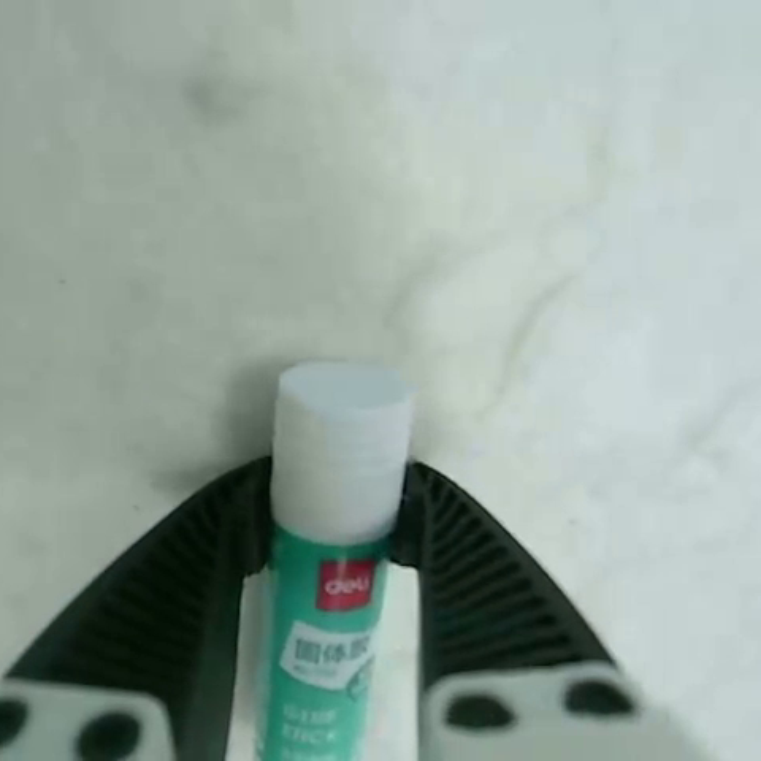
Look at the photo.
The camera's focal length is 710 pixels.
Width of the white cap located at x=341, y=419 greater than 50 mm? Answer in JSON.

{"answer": false}

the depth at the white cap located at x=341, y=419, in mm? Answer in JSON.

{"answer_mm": 115}

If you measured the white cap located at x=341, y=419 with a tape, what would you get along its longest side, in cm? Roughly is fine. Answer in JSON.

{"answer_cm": 3}

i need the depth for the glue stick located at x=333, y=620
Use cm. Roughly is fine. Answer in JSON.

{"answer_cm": 12}

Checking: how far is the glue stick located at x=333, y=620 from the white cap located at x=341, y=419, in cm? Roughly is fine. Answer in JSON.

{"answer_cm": 4}

